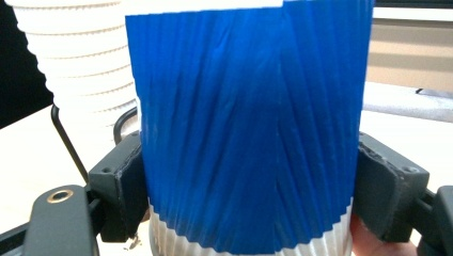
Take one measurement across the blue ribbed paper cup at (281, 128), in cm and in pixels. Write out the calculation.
Real size ≈ 5.7 cm
Edges: (141, 128), (358, 128)
Size in pixels = 358 − 141 = 217 px
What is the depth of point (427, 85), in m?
1.289
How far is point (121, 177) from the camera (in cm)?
6.5
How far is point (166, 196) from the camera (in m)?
0.063
